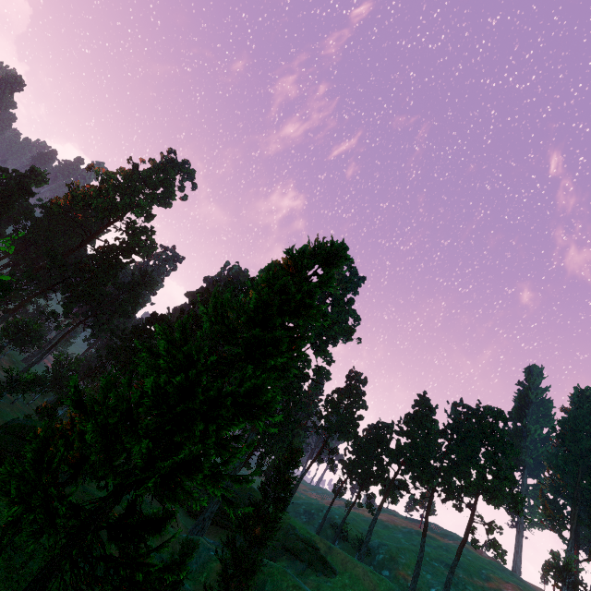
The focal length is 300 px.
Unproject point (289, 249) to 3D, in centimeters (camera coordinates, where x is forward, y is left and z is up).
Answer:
(1562, 32, 242)

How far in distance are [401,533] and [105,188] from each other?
101m

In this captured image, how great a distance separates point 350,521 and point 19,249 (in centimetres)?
9365

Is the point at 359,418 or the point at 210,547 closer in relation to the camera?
the point at 210,547

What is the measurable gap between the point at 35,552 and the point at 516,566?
108 metres

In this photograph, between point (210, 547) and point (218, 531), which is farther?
point (218, 531)

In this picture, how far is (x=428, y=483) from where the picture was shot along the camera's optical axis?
48969 millimetres

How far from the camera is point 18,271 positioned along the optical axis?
6969 centimetres

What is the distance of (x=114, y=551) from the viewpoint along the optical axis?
2414cm

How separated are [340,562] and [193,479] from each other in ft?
152

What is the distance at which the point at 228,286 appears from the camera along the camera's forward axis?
169ft

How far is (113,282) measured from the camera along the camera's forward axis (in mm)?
60969

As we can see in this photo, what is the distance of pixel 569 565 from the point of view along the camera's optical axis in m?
55.7

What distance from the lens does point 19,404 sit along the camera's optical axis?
149 ft

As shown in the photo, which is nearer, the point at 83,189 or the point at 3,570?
the point at 3,570

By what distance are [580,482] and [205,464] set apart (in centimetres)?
9521

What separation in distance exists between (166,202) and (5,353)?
42.7 meters

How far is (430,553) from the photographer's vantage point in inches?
2488

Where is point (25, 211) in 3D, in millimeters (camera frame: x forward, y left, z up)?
(61906, 56586, 17508)

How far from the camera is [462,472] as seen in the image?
52.4 meters

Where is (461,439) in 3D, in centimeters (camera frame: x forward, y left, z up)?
(5694, -3194, -2767)

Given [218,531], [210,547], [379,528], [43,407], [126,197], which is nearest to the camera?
[43,407]

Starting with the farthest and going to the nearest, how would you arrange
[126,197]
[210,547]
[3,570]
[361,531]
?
[361,531]
[126,197]
[210,547]
[3,570]
